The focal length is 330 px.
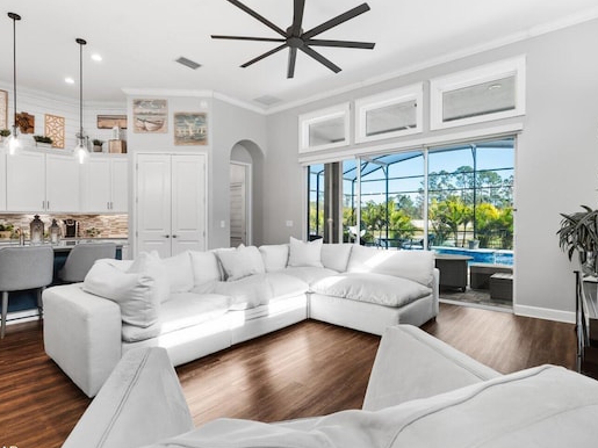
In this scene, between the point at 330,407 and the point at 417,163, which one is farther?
the point at 417,163

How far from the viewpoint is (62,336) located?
7.72ft

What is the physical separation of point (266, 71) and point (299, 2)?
248 centimetres

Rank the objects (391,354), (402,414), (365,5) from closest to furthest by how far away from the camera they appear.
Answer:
(402,414) < (391,354) < (365,5)

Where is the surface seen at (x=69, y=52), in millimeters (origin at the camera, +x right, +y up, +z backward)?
(-3173, 2361, -4559)

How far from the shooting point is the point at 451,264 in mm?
5248

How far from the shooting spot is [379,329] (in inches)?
130

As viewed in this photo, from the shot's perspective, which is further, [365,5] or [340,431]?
[365,5]

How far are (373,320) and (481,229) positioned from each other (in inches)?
111

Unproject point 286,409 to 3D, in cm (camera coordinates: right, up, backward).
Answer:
(-8, -113, -201)

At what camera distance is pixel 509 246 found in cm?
482

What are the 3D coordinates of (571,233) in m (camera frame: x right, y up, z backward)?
(2.71, -0.10, -3.29)

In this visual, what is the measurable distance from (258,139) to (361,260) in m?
3.74

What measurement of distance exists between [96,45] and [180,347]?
4.17 meters

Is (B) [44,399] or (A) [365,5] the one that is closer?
(B) [44,399]

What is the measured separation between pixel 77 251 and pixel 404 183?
15.0 ft

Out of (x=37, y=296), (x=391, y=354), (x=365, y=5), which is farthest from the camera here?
(x=37, y=296)

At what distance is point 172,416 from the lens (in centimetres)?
83

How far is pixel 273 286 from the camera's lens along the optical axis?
3489 mm

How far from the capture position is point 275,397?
2.15 m

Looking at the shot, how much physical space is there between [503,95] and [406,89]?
1298 millimetres

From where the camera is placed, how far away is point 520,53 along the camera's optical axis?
162 inches

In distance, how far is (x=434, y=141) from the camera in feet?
15.6
